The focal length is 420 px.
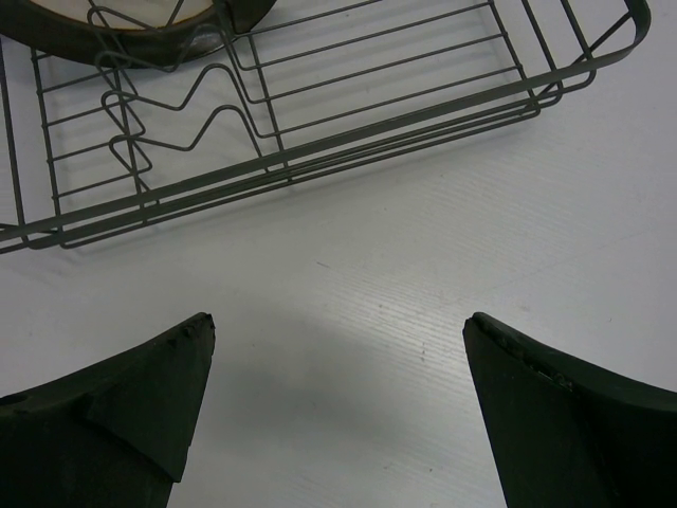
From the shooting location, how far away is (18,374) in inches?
11.68

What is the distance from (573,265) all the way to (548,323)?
0.047 metres

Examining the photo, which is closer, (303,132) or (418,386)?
(418,386)

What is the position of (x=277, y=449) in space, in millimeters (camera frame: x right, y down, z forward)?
(-45, 131, 281)

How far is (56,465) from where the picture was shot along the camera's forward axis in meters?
0.067

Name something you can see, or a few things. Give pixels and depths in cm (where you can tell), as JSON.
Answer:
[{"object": "cream plate", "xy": [106, 43], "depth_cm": 29.5}, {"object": "dish rack", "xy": [284, 161]}]

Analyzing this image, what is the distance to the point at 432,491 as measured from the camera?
273 millimetres

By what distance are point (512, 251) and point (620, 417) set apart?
0.251m

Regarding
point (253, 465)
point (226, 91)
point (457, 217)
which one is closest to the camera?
point (253, 465)

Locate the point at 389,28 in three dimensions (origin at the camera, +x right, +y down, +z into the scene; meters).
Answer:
(0.038, -0.189, 0.340)

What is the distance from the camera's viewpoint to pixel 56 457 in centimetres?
6.7

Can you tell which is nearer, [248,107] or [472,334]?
[472,334]

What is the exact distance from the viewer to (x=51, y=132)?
33.3 centimetres

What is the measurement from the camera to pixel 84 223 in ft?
1.029

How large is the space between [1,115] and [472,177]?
1.255 ft

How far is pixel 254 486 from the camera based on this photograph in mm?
277

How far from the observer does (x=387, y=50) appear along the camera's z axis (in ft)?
1.104

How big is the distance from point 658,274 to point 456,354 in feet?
0.517
